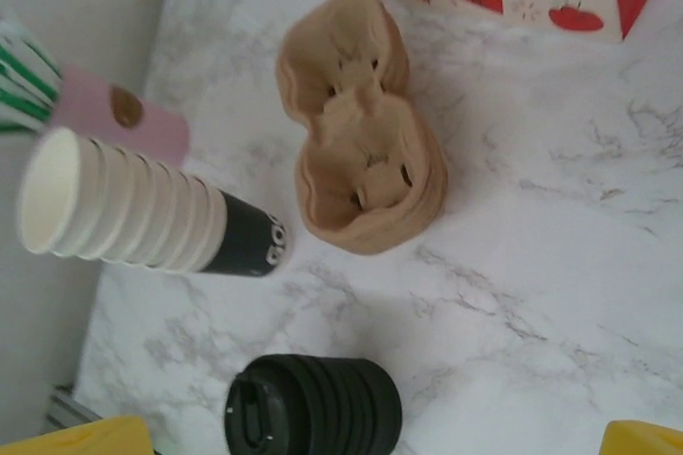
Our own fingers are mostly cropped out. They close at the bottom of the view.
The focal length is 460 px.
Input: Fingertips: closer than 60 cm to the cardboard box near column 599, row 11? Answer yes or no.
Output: yes
